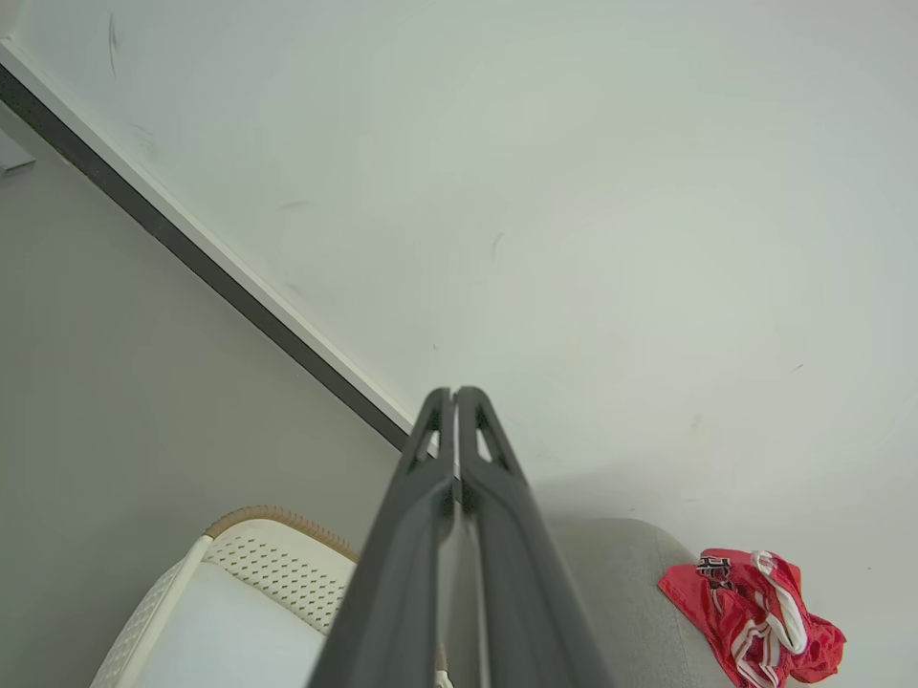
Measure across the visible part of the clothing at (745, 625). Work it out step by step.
Real size ≈ 12.8 cm
Edges: (714, 650), (799, 583)
Apparent size = √((799 - 714)² + (650 - 583)²) = 108 px
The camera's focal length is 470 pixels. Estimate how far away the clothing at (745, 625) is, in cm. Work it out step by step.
Depth = focal length × real size / apparent size = 470 × 12.8 / 108 = 55.7 cm
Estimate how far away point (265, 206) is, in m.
0.621
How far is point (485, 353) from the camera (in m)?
0.707
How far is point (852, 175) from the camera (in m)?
0.505
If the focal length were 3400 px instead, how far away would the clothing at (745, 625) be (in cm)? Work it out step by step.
Depth = focal length × real size / apparent size = 3400 × 12.8 / 108 = 403.0 cm
